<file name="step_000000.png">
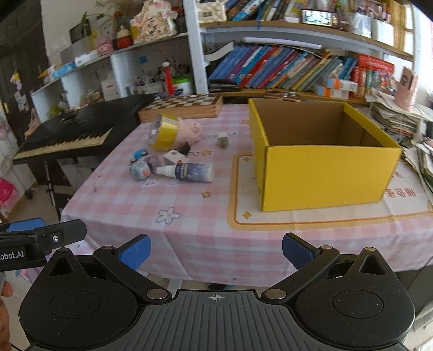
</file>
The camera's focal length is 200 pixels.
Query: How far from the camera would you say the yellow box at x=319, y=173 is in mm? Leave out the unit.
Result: 250
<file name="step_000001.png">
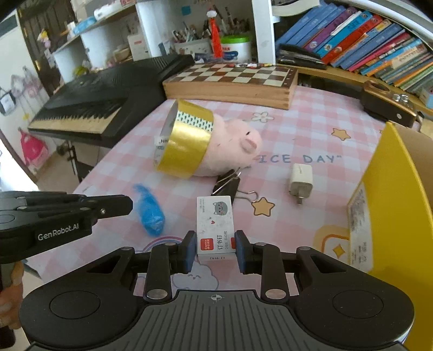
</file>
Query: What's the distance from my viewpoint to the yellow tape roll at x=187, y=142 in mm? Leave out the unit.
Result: 192
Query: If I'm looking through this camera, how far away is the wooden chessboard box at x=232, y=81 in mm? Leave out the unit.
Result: 346
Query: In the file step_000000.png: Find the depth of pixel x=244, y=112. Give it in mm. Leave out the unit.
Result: 631
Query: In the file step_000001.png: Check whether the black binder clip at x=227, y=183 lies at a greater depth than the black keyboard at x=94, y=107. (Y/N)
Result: N
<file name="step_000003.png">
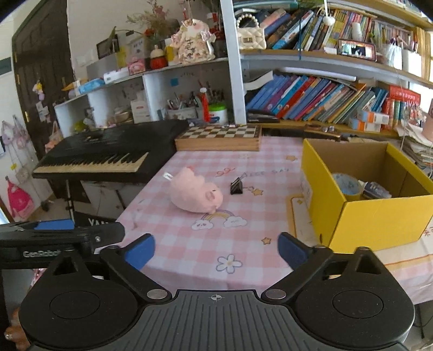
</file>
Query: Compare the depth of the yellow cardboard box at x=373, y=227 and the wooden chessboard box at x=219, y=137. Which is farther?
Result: wooden chessboard box
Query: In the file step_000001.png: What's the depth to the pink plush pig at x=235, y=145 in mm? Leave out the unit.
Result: 213
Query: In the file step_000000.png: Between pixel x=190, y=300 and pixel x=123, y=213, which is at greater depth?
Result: pixel x=123, y=213
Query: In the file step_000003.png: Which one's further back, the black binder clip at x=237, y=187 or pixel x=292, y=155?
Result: pixel x=292, y=155
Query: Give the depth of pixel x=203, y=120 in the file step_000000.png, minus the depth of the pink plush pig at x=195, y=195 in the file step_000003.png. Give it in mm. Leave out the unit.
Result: 240
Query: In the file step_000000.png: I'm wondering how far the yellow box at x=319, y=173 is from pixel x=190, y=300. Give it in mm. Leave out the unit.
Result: 251
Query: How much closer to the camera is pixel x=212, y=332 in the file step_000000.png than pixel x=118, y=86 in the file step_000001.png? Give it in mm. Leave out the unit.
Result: 442
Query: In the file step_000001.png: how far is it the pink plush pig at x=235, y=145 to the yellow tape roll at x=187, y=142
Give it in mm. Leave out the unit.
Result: 53
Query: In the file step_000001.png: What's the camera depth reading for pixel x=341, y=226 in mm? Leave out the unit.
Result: 184
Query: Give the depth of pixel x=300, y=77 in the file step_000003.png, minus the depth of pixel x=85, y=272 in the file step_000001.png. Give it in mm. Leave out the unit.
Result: 581
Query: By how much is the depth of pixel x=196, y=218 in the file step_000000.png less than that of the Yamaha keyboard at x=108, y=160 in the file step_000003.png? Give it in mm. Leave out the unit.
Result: 370
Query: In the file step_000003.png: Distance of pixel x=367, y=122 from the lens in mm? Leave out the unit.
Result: 600
